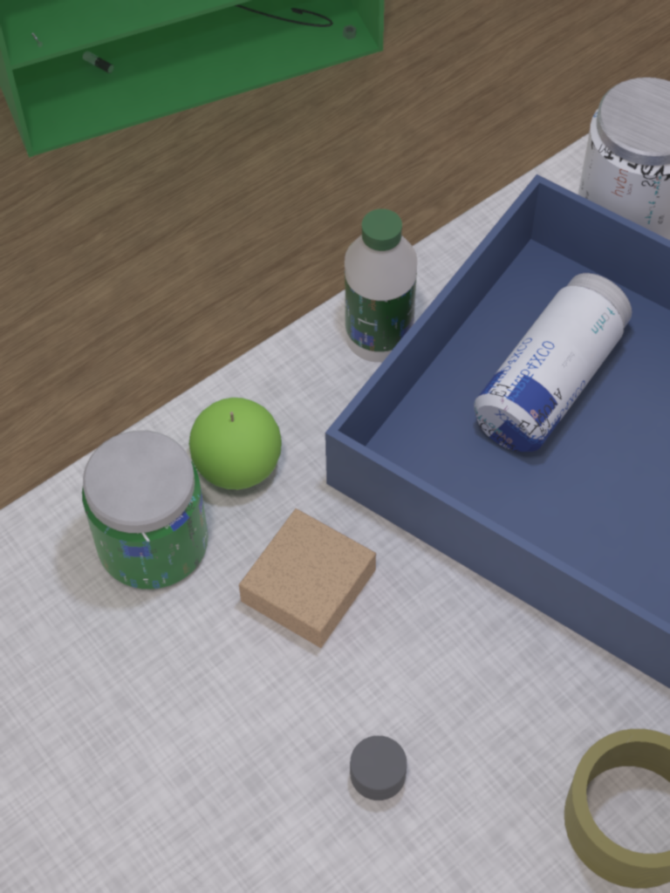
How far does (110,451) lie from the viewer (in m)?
1.109

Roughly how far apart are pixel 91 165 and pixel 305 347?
1.120 metres

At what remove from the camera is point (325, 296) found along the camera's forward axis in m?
2.163

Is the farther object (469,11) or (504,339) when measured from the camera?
(469,11)

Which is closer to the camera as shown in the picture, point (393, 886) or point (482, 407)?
point (393, 886)

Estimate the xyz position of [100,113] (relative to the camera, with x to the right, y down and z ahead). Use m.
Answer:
(-0.349, -0.496, 2.335)

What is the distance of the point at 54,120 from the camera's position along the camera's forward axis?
2.329 meters

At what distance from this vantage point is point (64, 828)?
1.069 meters

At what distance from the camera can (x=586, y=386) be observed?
4.100 feet

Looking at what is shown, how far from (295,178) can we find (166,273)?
9.75 inches

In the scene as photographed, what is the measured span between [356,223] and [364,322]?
3.376ft

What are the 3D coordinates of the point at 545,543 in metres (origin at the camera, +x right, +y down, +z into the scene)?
(0.158, 0.073, 1.176)

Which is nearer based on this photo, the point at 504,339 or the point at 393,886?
the point at 393,886

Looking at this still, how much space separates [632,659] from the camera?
3.673ft

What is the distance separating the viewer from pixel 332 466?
1180 millimetres

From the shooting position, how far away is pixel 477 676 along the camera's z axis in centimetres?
112.4

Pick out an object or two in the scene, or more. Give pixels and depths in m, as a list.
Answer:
- bottle (379,287): 1.184 m
- box (308,577): 1.134 m

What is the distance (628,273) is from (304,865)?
1.801 feet
